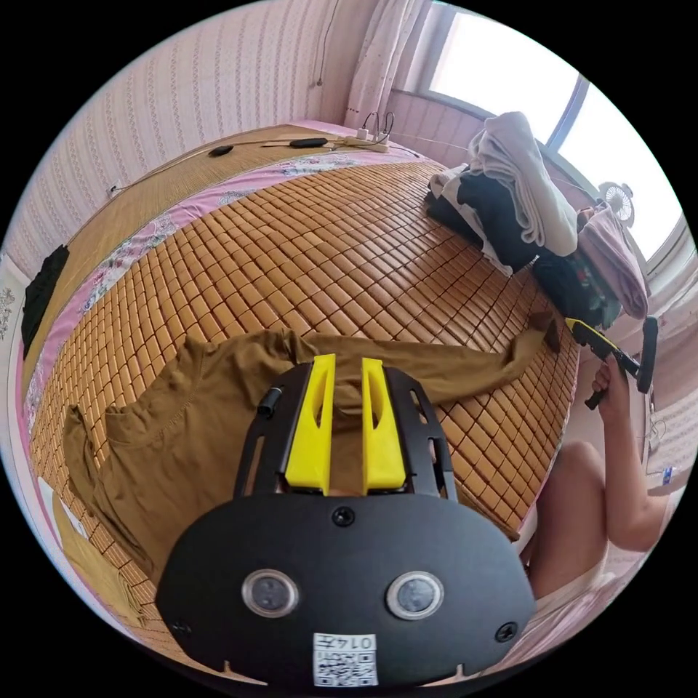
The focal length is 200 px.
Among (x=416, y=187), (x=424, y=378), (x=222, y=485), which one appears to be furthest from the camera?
(x=416, y=187)

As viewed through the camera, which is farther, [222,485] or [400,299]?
[400,299]

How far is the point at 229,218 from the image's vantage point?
310 millimetres

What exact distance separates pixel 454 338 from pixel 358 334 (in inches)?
5.36

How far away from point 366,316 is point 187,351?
0.237 m

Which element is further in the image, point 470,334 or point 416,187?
point 416,187

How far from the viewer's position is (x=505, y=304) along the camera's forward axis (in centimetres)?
31.6

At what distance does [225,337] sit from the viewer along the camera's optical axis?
227 millimetres

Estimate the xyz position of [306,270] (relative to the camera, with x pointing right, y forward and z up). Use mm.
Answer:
(-67, 278, 125)

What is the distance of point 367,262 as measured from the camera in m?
0.298

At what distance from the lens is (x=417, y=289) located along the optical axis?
296 mm

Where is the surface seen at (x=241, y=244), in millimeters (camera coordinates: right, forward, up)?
(-186, 281, 185)

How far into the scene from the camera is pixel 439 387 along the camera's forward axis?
237 mm

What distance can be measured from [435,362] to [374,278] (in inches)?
5.82

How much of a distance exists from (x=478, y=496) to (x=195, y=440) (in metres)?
0.344

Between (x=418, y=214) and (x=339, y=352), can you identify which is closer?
(x=339, y=352)

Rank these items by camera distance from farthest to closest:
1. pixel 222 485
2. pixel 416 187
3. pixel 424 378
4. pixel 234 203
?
1. pixel 416 187
2. pixel 234 203
3. pixel 424 378
4. pixel 222 485

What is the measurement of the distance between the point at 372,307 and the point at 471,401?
7.15 inches

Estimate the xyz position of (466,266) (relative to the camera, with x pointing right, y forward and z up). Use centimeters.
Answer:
(22.0, 33.9, 17.3)

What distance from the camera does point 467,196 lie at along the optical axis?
0.272m

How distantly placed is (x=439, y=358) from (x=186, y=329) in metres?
0.343

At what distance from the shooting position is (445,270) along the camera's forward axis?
32.5cm

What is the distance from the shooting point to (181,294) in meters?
0.235
